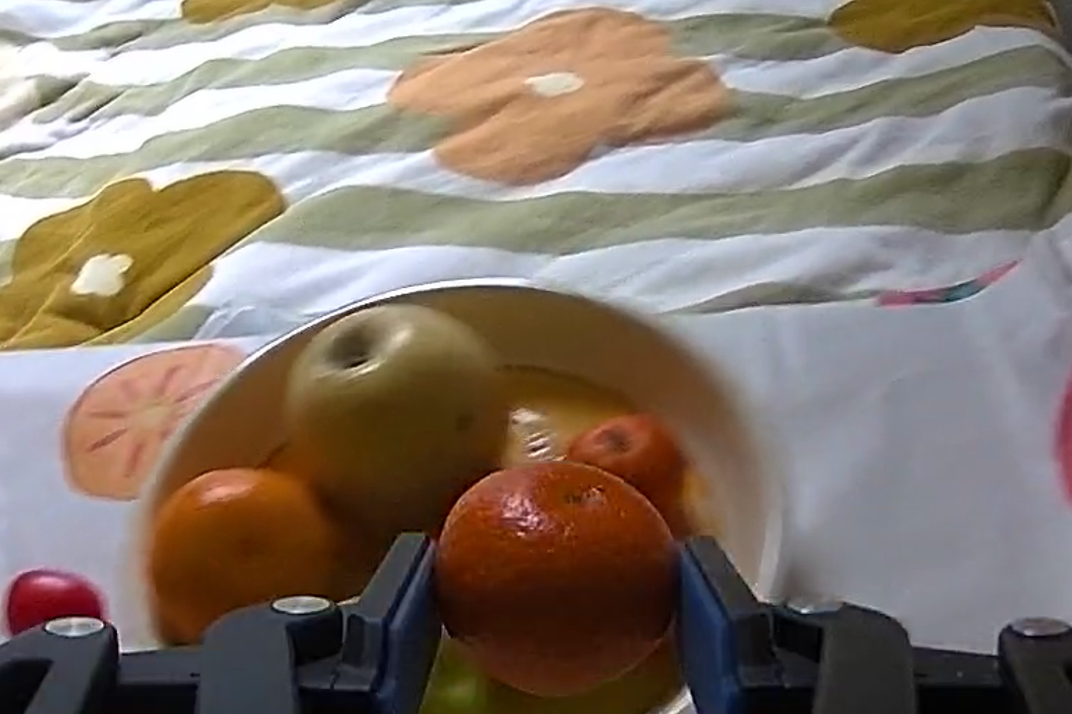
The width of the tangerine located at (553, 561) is 31mm.
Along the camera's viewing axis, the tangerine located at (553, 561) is 128mm out.
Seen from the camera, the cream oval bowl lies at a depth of 370mm.
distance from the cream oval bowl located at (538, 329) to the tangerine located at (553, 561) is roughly 243mm
